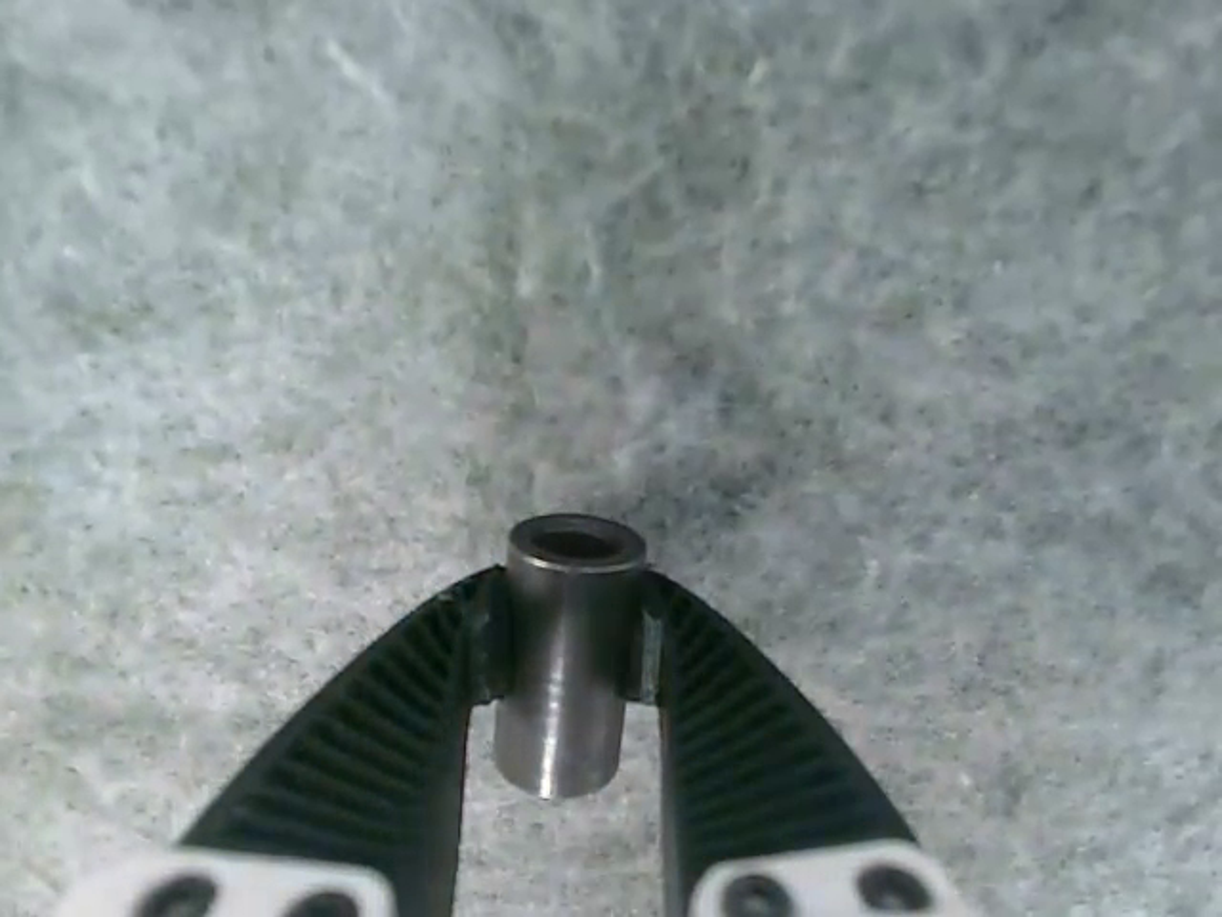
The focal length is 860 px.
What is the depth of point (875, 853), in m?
0.08
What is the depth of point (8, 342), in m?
0.12
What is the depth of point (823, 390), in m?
0.12
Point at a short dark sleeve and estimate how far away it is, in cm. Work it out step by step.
Location: (564, 717)
Endpoints: (564, 797), (592, 516)
Apparent size = √((592 - 564)² + (797 - 516)²) = 282 px
Real size ≈ 4.0 cm
Depth = focal length × real size / apparent size = 860 × 4.0 / 282 = 12.2 cm
